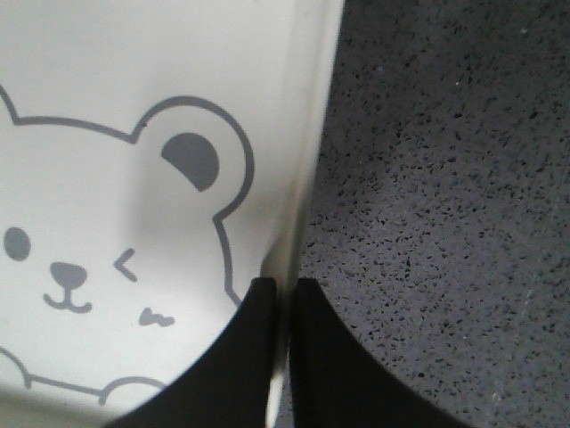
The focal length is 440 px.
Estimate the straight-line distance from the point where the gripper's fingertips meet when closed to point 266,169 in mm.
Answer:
40

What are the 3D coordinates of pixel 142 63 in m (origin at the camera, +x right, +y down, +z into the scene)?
(-0.042, -0.039, 0.129)

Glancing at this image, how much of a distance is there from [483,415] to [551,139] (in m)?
0.137

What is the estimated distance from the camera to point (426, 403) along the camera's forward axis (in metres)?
0.064

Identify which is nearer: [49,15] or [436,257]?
[49,15]

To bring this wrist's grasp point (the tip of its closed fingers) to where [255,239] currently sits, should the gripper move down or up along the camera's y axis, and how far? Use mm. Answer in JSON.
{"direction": "up", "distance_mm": 18}

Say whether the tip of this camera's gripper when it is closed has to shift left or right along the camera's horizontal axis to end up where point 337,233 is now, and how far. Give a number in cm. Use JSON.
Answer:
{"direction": "right", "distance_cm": 2.6}

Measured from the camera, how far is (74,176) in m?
0.136

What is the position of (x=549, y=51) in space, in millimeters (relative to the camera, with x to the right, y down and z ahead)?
(119, -67, 202)

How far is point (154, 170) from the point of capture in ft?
0.436

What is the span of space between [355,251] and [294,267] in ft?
0.317

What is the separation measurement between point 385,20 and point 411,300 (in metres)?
0.136

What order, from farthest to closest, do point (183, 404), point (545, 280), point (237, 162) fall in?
point (545, 280), point (237, 162), point (183, 404)

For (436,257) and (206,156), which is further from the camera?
(436,257)

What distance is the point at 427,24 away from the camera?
0.682 ft

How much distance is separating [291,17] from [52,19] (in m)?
0.071

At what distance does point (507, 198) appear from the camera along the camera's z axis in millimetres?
208

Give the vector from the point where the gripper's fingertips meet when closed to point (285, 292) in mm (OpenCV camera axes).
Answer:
(0, -4, 4)

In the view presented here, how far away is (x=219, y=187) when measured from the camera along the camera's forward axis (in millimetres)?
132

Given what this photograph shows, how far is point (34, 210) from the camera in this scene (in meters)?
0.139

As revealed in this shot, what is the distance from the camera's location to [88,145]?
13.4 cm

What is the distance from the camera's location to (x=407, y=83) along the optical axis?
0.692ft

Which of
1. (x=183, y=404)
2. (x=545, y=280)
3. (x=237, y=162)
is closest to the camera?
(x=183, y=404)

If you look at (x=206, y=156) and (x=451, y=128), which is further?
(x=451, y=128)

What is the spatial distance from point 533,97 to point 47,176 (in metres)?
0.202

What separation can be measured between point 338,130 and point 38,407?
0.166 meters

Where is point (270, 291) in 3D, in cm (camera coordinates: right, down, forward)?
(-0.4, 2.2, 10.6)
